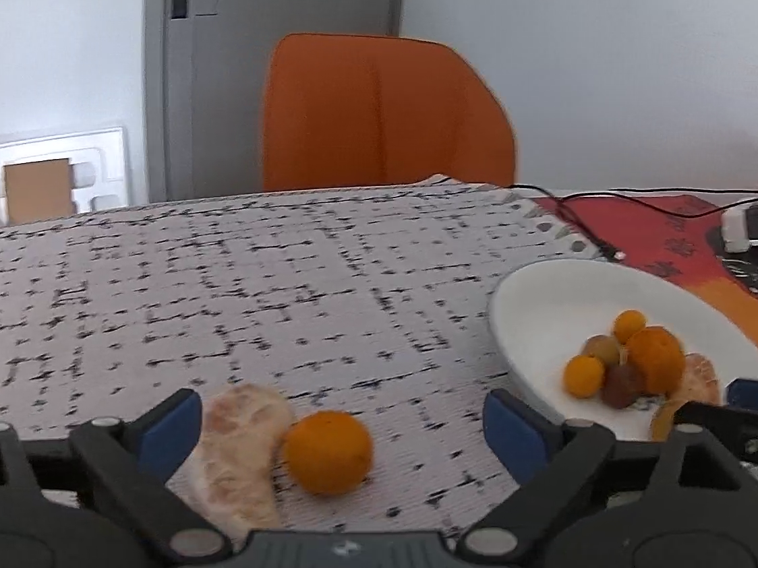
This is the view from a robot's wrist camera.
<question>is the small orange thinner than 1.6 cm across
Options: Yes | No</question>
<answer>No</answer>
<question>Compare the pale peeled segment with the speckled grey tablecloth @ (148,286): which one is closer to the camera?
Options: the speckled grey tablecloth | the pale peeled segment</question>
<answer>the pale peeled segment</answer>
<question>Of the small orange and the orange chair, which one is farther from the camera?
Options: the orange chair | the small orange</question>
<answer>the orange chair</answer>
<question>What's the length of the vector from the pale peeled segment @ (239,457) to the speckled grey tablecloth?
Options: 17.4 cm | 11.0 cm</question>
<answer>17.4 cm</answer>
